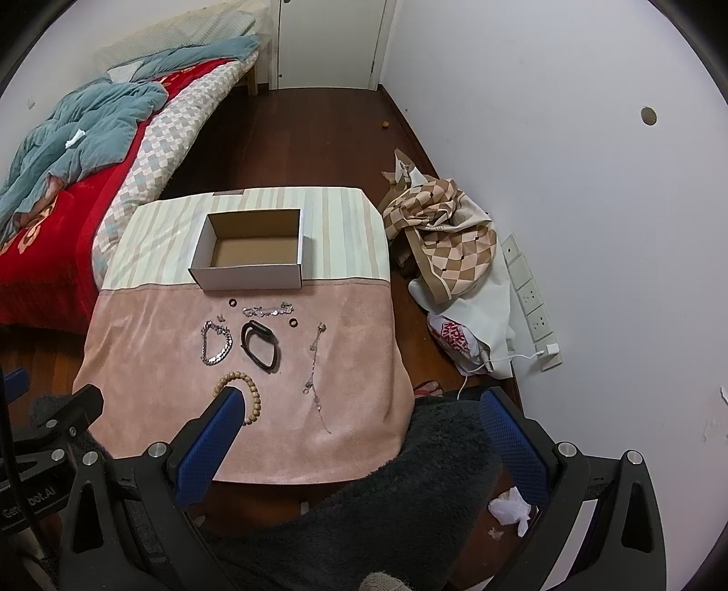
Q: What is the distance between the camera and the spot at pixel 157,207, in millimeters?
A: ~486 millimeters
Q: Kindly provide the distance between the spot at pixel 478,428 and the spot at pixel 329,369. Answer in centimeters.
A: ~22.1 centimeters
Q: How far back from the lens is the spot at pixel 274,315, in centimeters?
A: ~42.0 centimeters
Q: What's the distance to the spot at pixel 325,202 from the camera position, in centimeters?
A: ~54.1 centimeters
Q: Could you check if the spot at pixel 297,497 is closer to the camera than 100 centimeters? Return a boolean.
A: True
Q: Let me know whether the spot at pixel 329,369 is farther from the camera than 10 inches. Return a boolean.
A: True
